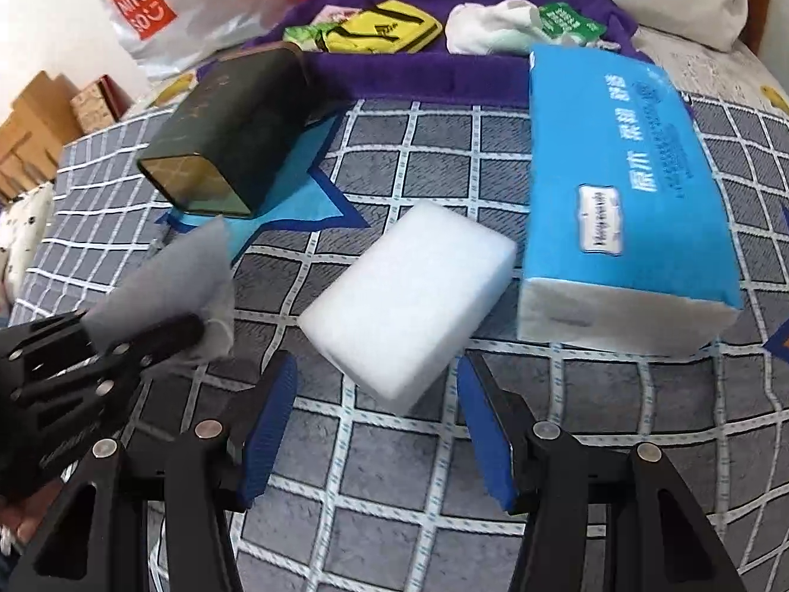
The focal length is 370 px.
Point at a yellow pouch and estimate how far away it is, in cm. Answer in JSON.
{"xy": [394, 25], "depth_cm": 26.8}
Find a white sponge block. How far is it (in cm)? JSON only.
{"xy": [400, 312], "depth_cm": 12.7}
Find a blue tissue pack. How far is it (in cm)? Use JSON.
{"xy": [628, 264], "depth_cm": 9.5}
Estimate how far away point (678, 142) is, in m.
0.11
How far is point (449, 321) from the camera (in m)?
0.13
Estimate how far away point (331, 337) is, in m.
0.13
